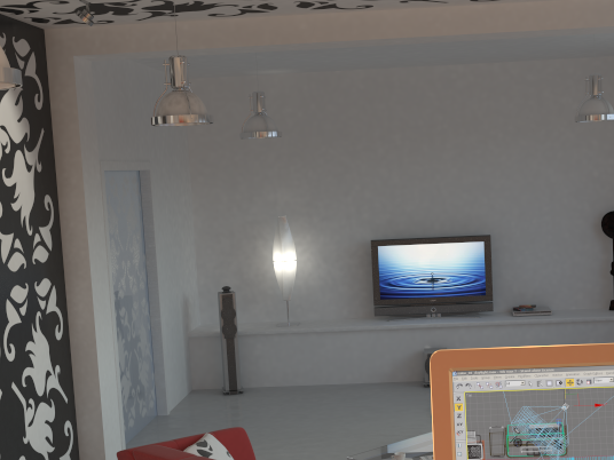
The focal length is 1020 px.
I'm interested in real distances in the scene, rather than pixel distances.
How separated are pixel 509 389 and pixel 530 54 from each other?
10.1 m

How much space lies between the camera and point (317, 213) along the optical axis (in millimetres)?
11795

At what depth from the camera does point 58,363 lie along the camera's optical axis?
24.6 feet

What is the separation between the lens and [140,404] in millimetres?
9763

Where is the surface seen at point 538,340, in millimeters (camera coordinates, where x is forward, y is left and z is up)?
(10995, -2551, -1215)

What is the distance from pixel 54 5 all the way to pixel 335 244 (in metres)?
5.76

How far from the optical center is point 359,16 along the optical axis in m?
7.35

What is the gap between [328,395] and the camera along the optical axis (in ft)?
35.3

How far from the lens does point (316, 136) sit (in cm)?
1174

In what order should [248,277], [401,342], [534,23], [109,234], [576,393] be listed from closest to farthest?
[576,393] < [534,23] < [109,234] < [401,342] < [248,277]

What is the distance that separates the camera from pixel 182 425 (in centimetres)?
986

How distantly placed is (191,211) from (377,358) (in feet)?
9.07

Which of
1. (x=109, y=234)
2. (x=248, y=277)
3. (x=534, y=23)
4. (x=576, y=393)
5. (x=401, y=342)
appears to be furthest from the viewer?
(x=248, y=277)

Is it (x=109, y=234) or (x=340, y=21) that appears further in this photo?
(x=109, y=234)

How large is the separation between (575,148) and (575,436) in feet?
35.3

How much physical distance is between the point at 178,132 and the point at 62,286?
411 centimetres

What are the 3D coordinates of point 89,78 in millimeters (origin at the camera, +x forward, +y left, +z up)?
(7938, 1645, 1150)

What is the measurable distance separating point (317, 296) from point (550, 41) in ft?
13.3

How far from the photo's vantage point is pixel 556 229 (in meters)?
11.5

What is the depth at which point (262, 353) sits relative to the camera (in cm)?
1137

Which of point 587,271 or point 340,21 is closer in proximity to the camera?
point 340,21

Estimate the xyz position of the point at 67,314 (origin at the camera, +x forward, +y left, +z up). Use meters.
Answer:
(7.72, 1.79, -0.63)

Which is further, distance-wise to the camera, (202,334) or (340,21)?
(202,334)
